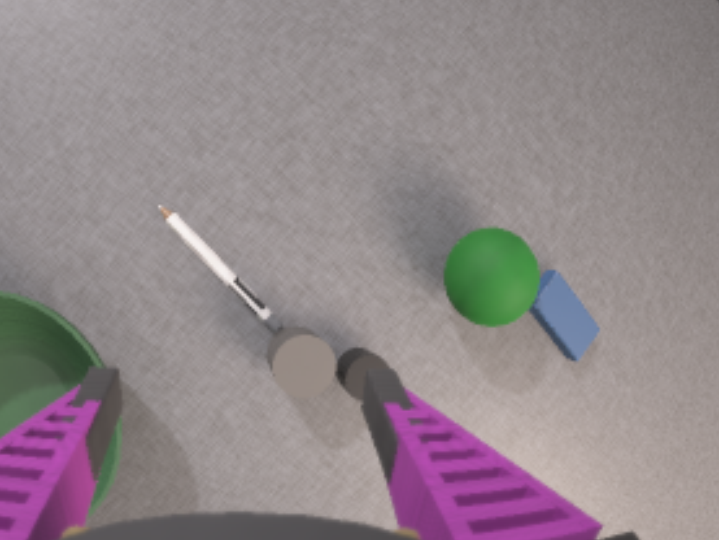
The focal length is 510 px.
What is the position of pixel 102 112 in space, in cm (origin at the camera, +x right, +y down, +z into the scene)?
(-16.9, -11.1, 30.7)

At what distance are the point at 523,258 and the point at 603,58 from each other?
0.799ft

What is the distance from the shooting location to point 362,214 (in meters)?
0.356

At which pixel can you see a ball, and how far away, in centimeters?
(491, 276), 31.4 centimeters

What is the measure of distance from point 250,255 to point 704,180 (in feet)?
1.513

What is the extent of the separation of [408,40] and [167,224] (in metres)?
0.224

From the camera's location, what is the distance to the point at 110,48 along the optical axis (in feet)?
1.008

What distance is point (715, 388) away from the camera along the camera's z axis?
468 millimetres

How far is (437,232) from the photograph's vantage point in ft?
1.218

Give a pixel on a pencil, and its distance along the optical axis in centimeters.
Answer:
[221, 271], 32.3 centimeters

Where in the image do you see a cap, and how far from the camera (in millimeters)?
(354, 369), 326 millimeters

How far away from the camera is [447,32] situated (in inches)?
14.69

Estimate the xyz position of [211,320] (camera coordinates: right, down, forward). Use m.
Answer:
(-0.098, 0.034, 0.330)

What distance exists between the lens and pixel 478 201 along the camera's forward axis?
38.0cm

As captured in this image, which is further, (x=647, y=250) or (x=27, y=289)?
(x=647, y=250)

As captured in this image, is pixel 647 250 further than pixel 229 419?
Yes

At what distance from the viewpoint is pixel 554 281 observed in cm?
37.9

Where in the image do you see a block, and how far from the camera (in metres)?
(564, 315), 0.383 metres

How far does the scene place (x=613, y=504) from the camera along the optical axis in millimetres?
433

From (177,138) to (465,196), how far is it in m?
0.209

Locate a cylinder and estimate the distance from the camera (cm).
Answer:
[299, 362], 30.4 cm
